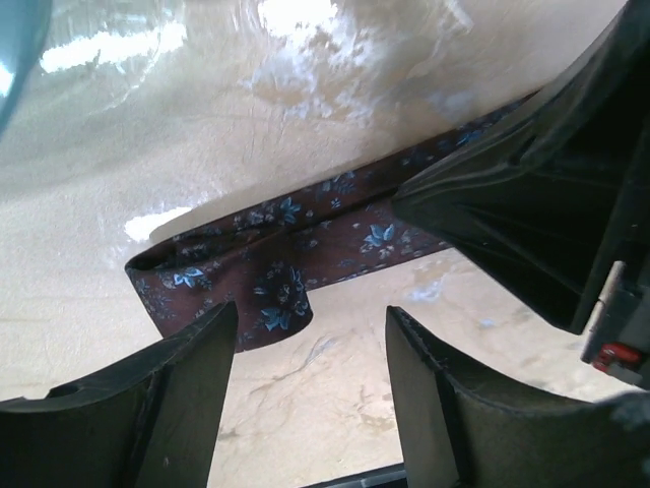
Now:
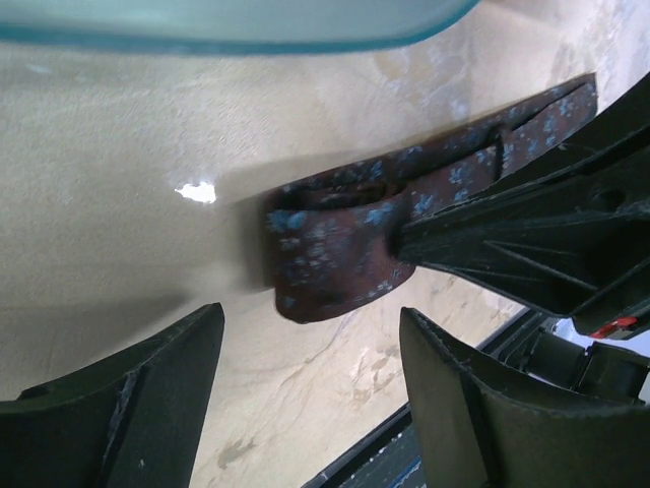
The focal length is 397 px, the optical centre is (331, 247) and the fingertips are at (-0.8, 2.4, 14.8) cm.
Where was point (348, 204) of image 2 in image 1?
[214, 255]
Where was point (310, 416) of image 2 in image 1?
[300, 426]
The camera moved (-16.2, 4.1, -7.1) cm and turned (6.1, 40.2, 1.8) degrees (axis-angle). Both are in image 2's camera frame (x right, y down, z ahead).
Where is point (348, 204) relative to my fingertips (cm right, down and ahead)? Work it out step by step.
In image 1: (214, 255)
Lens distortion: small
Corrected for the turn = (214, 255) rotated by (-6.1, -40.2, -1.8) degrees = (-276, 335)
Shift in x = -276 - 348 = -624 px
Pixels from centre = -276 - 331 = -607 px
Depth = (focal length · move right - pixels from centre · move ahead) / shift = (397 · (-16.2) - (-607) · (-7.1)) / (-624) = (-6431.4 - 4309.7) / (-624) = -10741.1 / (-624) = 17.2 cm
Right of the camera = (x - centre x) · depth / focal length = (348 - 331) · 17.2 / 397 = 0.7 cm
Down from the camera = (y - centre y) · depth / focal length = (204 - 247) · 17.2 / 397 = -1.9 cm
From the fingertips = (right, down, depth) - fingertips = (0.7, -1.9, 17.2) - (-0.8, 2.4, 14.8) = (1.5, -4.3, 2.4) cm
Between the fingers? no
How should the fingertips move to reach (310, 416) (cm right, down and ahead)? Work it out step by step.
In image 1: (300, 426)
Lens distortion: small
Corrected for the turn = (300, 426) rotated by (-6.1, -40.2, -1.8) degrees = (-68, 577)
Shift in x = -68 - 310 = -378 px
Pixels from centre = -68 - 331 = -399 px
Depth = (focal length · move right - pixels from centre · move ahead) / shift = (397 · (-16.2) - (-399) · (-7.1)) / (-378) = (-6431.4 - 2832.9) / (-378) = -9264.3 / (-378) = 24.5 cm
Right of the camera = (x - centre x) · depth / focal length = (310 - 331) · 24.5 / 397 = -1.3 cm
Down from the camera = (y - centre y) · depth / focal length = (416 - 247) · 24.5 / 397 = 10.4 cm
From the fingertips = (right, down, depth) - fingertips = (-1.3, 10.4, 24.5) - (-0.8, 2.4, 14.8) = (-0.5, 8.0, 9.7) cm
Between the fingers? no
